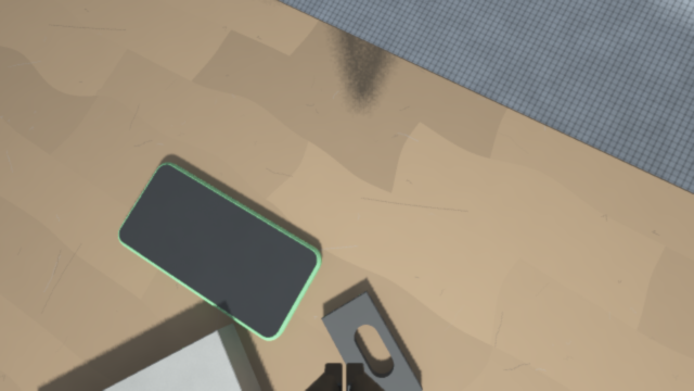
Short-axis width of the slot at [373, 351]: 16mm
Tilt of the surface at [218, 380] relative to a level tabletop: 0 deg
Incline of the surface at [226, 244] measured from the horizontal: 0 deg
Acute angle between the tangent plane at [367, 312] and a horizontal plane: 0 deg
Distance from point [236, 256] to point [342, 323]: 84mm
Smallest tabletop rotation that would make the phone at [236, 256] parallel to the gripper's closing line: 30 deg
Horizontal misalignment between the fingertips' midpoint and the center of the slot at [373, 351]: 20mm
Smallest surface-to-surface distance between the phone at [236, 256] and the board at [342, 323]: 18mm
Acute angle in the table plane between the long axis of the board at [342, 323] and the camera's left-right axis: 60 deg
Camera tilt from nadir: 11 deg
